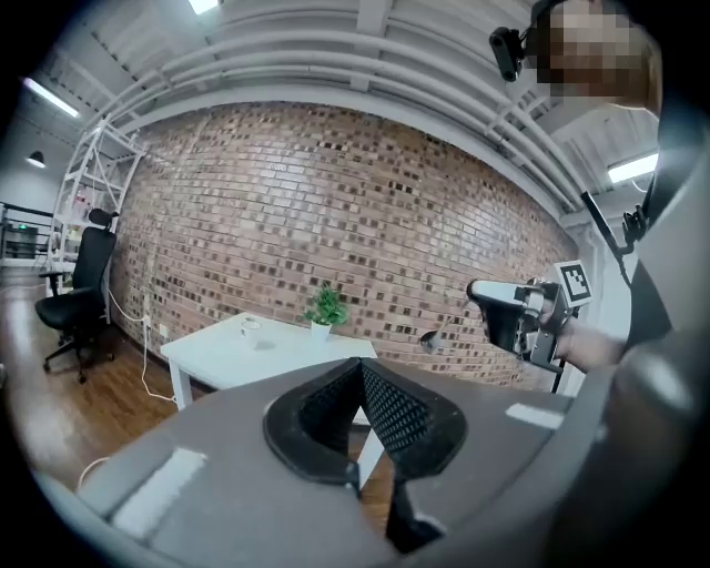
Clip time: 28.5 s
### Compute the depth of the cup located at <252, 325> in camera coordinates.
Maybe 57.0 cm.

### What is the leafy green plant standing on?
A white table

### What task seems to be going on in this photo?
Someone seems to be using hand-held grippers, perhaps to record a demonstration of handling items on a table.

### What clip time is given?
The clip time given is 28.5 s.

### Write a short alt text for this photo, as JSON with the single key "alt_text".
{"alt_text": "Fisheye view past black gripper jaws toward a white table with a potted plant, in front of a brick wall."}

